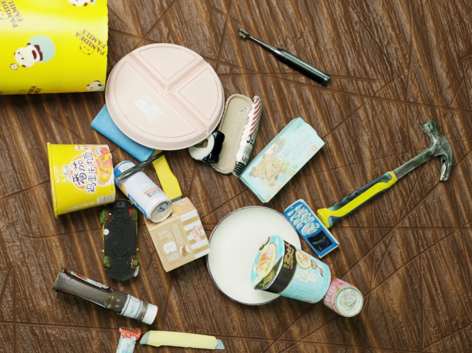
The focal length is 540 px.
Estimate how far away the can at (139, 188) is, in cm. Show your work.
Edge pixels: (116, 165), (167, 217)
Real size parallel to the image plane: about 13.4 cm
Size in pixels = sqrt((167 - 116)^2 + (217 - 165)^2) = 73 px
Depth = focal length * real size / size in pixels = 540 * 13.4 / 73 = 99.1 cm
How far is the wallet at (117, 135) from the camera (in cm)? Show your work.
Edge pixels: (96, 114), (147, 159)
Real size parallel to the image plane: about 13.0 cm
Size in pixels = sqrt((147 - 96)^2 + (159 - 114)^2) = 68 px
Depth = focal length * real size / size in pixels = 540 * 13.0 / 68 = 103.2 cm
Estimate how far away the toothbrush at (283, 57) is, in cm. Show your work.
Edge pixels: (237, 30), (328, 82)
Real size parallel to the image plane: about 21.5 cm
Size in pixels = sqrt((328 - 237)^2 + (82 - 30)^2) = 105 px
Depth = focal length * real size / size in pixels = 540 * 21.5 / 105 = 110.6 cm
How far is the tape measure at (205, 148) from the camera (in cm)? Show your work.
Edge pixels: (216, 129), (206, 163)
Real size parallel to the image plane: about 6.9 cm
Size in pixels = sqrt((216 - 206)^2 + (163 - 129)^2) = 35 px
Depth = focal length * real size / size in pixels = 540 * 6.9 / 35 = 106.5 cm
